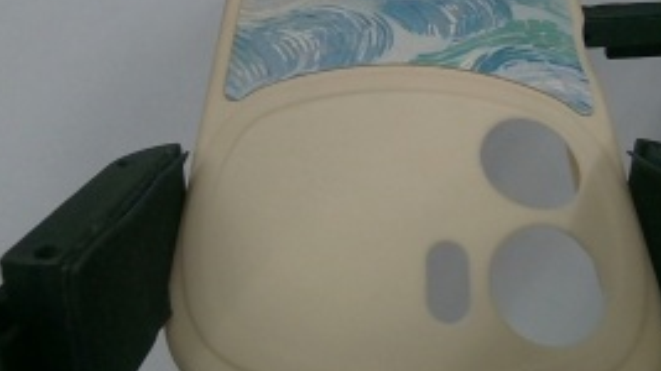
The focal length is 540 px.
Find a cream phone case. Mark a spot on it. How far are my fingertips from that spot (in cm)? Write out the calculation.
Where the fingertips would meet: pixel (396, 173), depth ≈ 11.4 cm
Cream phone case: pixel (402, 45), depth ≈ 9.9 cm
Ahead = object depth - fingertip depth = 9.9 - 11.4 = -1.5 cm
Right of the fingertips ≈ 0.0 cm
Down from the fingertips ≈ -2.4 cm
Total distance = √(ahead² + right² + down²) = √((-1.5)² + 0.0² + (-2.4)²) = 2.8 cm
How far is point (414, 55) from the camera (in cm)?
9.8
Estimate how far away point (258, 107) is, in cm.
9.2
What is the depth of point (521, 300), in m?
0.23
